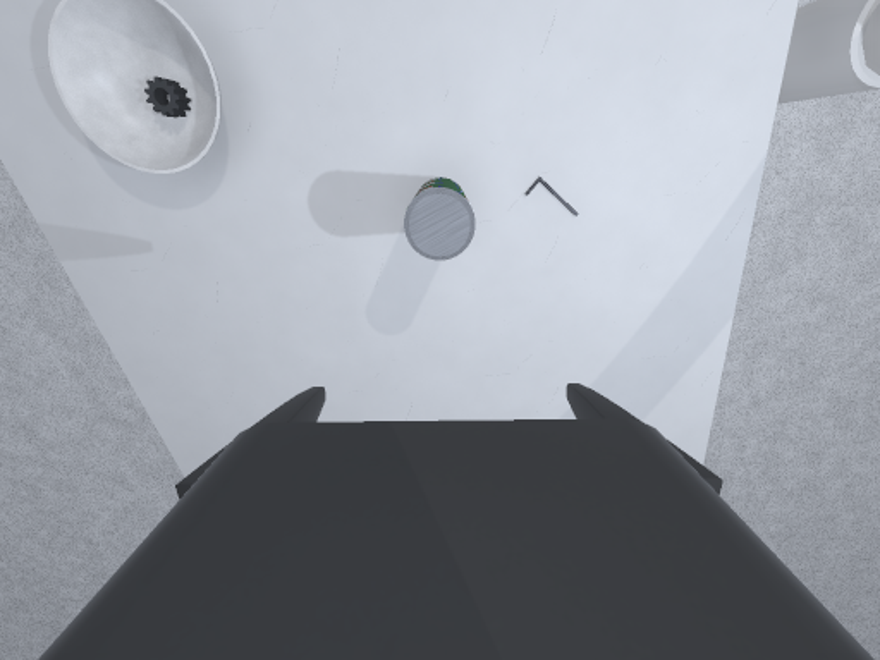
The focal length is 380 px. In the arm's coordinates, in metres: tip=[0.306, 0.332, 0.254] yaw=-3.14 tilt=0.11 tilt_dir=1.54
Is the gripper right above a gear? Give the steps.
Gear: pixel (162, 100)
Where the gripper would land: (444, 255)
Error right in the image ≈ -0.260 m
Error up in the image ≈ 0.119 m
Image right, in the arm's axes = (cos(yaw), sin(yaw)) = (cos(-3.14), sin(-3.14)) = (-1.000, -0.002)
Image up, in the arm's axes = (-sin(yaw), cos(yaw)) = (0.002, -1.000)
Move = error right × image right + error up × image up = -0.260 × (-1.000, -0.002) + 0.119 × (0.002, -1.000) = (0.260, -0.118) m
Target = tip + move = (0.306, 0.332) + (0.260, -0.118) = (0.566, 0.214) m
Distance to move = √(0.260² + (-0.118)²) = 0.286 m
Lined up (within 0.02 m)? 0.286 ≥ 0.02, so no
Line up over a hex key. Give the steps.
Hex key: pixel (552, 193)
Where the gripper would land: (444, 255)
Error right in the image ≈ 0.112 m
Error up in the image ≈ 0.031 m
Image right, in the arm's axes = (cos(yaw), sin(yaw)) = (cos(-3.14), sin(-3.14)) = (-1.000, -0.002)
Image up, in the arm's axes = (-sin(yaw), cos(yaw)) = (0.002, -1.000)
Move = error right × image right + error up × image up = 0.112 × (-1.000, -0.002) + 0.031 × (0.002, -1.000) = (-0.112, -0.031) m
Target = tip + move = (0.306, 0.332) + (-0.112, -0.031) = (0.194, 0.301) m
Distance to move = √((-0.112)² + (-0.031)²) = 0.116 m
Lined up before moving (within 0.02 m)? 0.116 ≥ 0.02, so no
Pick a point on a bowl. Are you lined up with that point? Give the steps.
Bowl: pixel (117, 73)
Where the gripper would land: (444, 255)
Error right in the image ≈ -0.297 m
Error up in the image ≈ 0.142 m
Image right, in the arm's axes = (cos(yaw), sin(yaw)) = (cos(-3.14), sin(-3.14)) = (-1.000, -0.002)
Image up, in the arm's axes = (-sin(yaw), cos(yaw)) = (0.002, -1.000)
Move = error right × image right + error up × image up = -0.297 × (-1.000, -0.002) + 0.142 × (0.002, -1.000) = (0.297, -0.141) m
Target = tip + move = (0.306, 0.332) + (0.297, -0.141) = (0.603, 0.191) m
Distance to move = √(0.297² + (-0.141)²) = 0.329 m
Lined up (within 0.02 m)? 0.329 ≥ 0.02, so no
